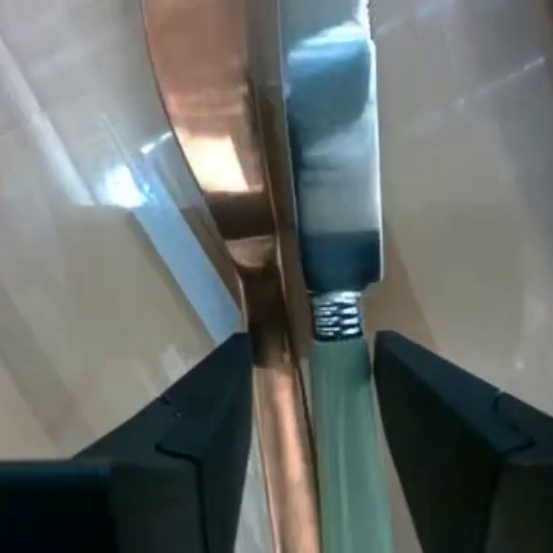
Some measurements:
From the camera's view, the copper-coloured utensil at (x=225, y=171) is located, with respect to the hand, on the left.
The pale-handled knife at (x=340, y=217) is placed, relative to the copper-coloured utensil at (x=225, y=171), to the right in this shot.
